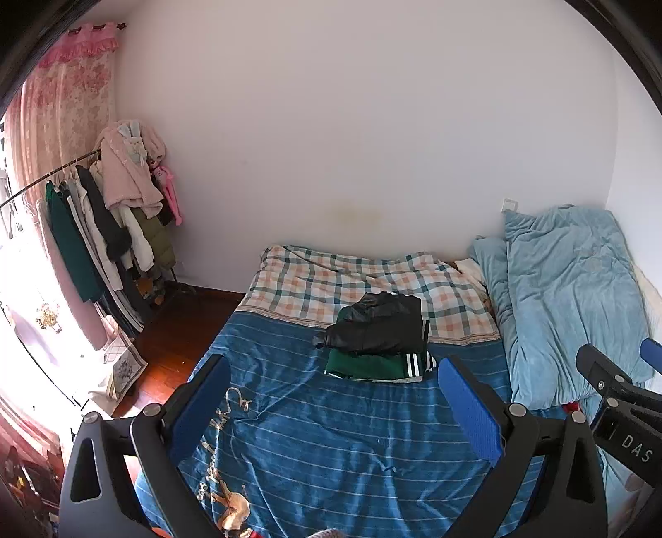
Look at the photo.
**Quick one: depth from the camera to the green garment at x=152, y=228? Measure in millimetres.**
1227 mm.

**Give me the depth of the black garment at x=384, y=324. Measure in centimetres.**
77.5 cm.

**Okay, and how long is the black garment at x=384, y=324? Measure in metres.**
0.308 m.

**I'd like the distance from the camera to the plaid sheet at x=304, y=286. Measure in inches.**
45.8 in.

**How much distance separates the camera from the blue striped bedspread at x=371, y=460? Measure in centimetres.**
57.7 cm.

